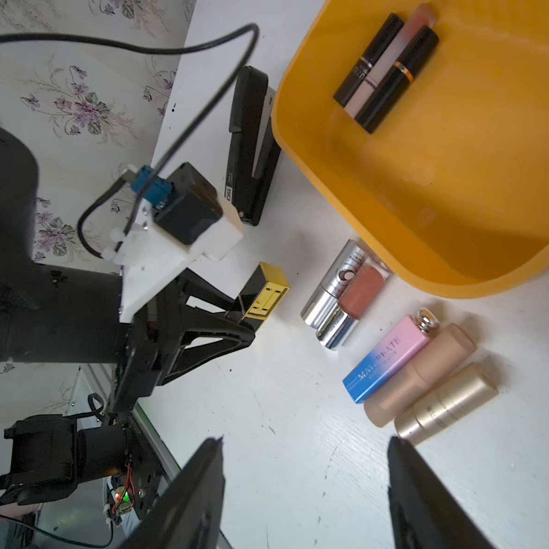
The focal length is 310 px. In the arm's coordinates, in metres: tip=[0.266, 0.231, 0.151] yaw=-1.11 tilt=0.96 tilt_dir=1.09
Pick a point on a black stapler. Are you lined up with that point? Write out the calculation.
Black stapler: at (254, 150)
Where the gripper would land if it went straight down: (439, 411)
Gap right in the image ≈ -0.165 m
Gap up in the image ≈ 0.239 m
Image right, in the arm's axes = (cos(yaw), sin(yaw)) = (cos(-1.11), sin(-1.11)) = (0.445, -0.896)
Image up, in the arm's axes = (-sin(yaw), cos(yaw)) = (0.896, 0.445)
Move = gap right · image right + gap up · image up = -0.165 · (0.445, -0.896) + 0.239 · (0.896, 0.445) = (0.141, 0.254) m
Goal = tip + move = (0.266, 0.231) + (0.141, 0.254) = (0.407, 0.485) m
Length of the move = √(0.141² + 0.254²) = 0.291 m
Lined up (within 0.02 m)? 0.291 ≥ 0.02, so no
